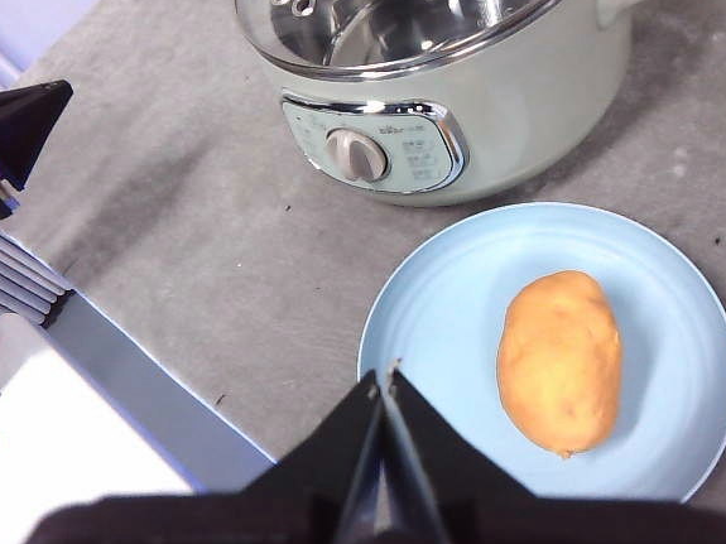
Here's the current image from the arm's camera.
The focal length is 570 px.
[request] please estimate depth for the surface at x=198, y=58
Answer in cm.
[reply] 60.8 cm.
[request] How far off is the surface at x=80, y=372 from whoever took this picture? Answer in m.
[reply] 0.464 m.
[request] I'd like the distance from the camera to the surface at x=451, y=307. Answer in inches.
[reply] 14.2 in.
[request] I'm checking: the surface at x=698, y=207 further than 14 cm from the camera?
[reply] Yes.
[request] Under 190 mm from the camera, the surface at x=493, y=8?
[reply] No.
